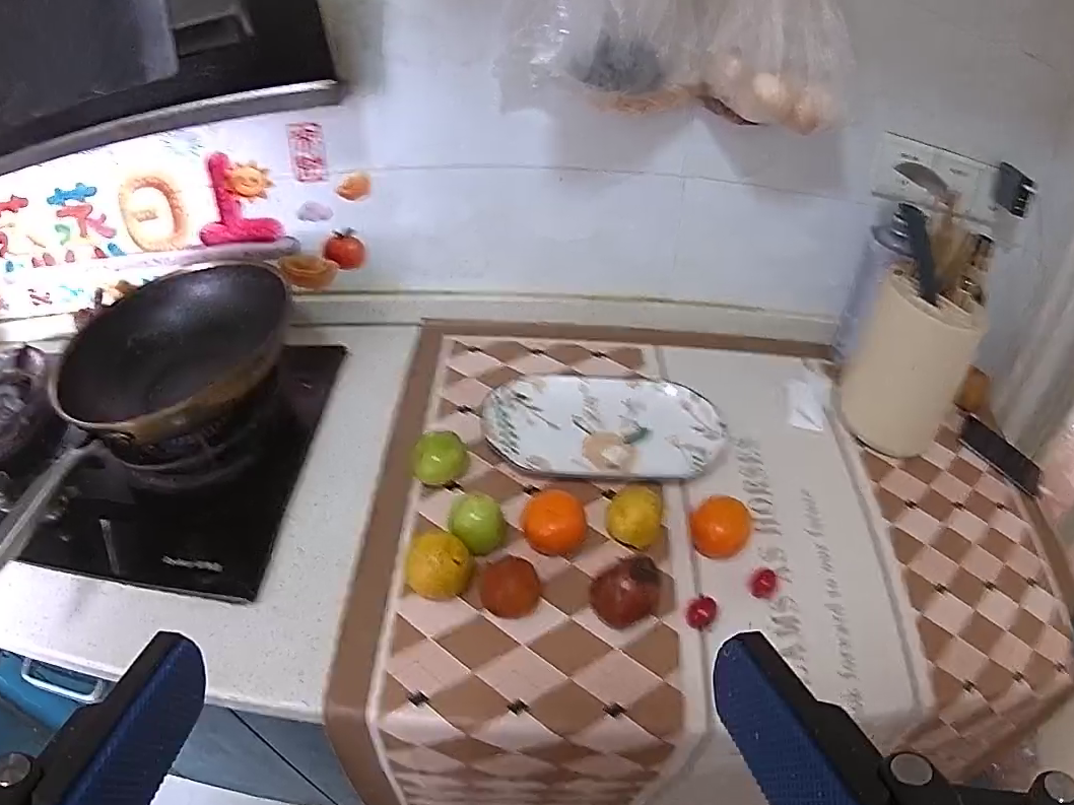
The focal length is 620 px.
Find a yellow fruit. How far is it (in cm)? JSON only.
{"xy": [438, 559], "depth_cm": 54.1}
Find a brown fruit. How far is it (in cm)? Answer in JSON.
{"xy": [623, 596], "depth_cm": 50.3}
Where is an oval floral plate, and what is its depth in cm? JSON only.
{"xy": [544, 421], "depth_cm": 71.6}
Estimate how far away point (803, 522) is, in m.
0.600
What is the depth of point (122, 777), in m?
0.076
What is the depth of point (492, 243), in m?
0.788
